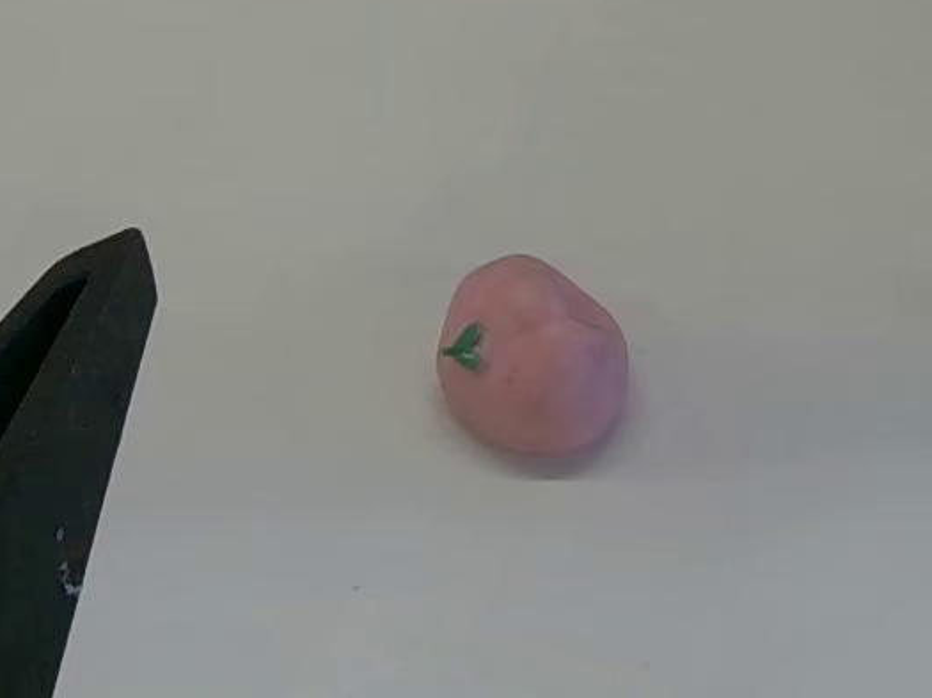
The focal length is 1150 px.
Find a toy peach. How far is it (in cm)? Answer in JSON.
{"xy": [529, 361], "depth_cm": 31.0}
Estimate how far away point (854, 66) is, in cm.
51.7
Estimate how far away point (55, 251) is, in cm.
42.7
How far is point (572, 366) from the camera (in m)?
0.309
